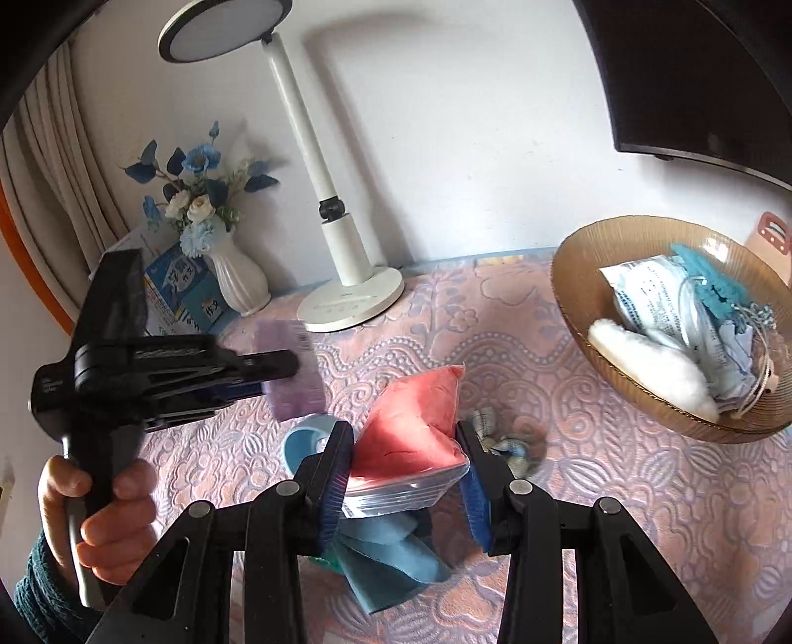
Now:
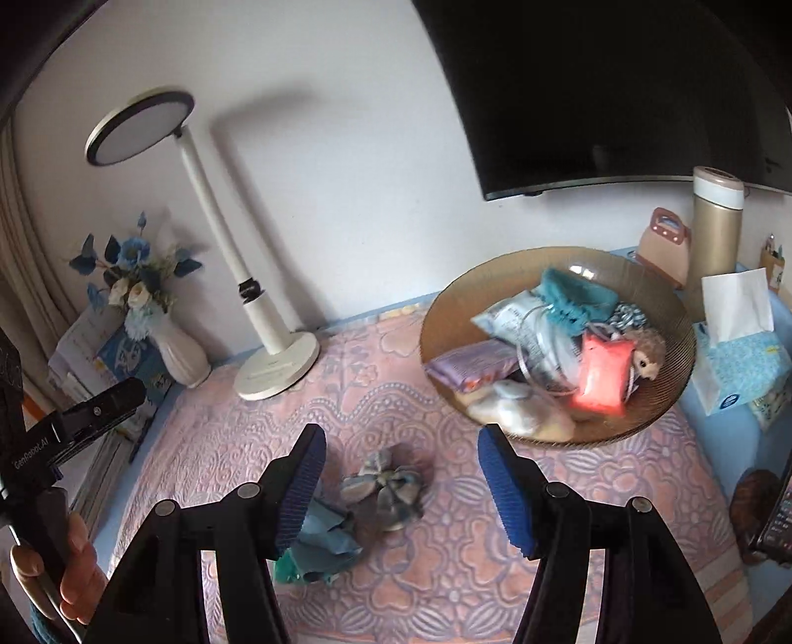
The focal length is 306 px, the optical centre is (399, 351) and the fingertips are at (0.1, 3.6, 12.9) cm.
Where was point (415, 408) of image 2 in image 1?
[524, 366]
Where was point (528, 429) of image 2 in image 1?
[694, 397]
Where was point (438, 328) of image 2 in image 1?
[565, 277]
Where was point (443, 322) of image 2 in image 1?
[569, 271]
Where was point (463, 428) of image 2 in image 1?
[583, 398]
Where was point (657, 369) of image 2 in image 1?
[777, 383]
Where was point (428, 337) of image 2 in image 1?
[558, 284]
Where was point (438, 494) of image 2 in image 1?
[549, 476]
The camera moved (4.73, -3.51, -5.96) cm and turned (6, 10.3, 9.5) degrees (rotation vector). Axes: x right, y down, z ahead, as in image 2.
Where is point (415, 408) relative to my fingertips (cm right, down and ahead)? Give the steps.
Same point in image 1: (524, 366)
Lens distortion: too large to triangulate
Depth by eye ≈ 31.8 cm
Right of the camera = (x - centre x) * depth / focal length = (415 - 399) * 31.8 / 306 = 1.7 cm
Down from the camera = (y - centre y) * depth / focal length = (408 - 351) * 31.8 / 306 = 5.9 cm
From the fingertips = (right, down, depth) - fingertips = (1.7, 5.9, 31.8) - (0.1, 3.6, 12.9) = (1.6, 2.3, 18.9) cm
If I closed now, would that point be between the fingertips? no
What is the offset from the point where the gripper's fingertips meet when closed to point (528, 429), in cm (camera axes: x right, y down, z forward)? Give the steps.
Same point in image 1: (694, 397)
Lens distortion: too large to triangulate
Depth by eye ≈ 17.8 cm
Right of the camera ≈ 8.2 cm
Down from the camera ≈ 4.9 cm
From the fingertips = (right, down, depth) - fingertips = (8.2, 4.9, 17.8) - (0.1, 3.6, 12.9) = (8.1, 1.3, 4.9) cm
If I closed now, would that point be between the fingertips? no
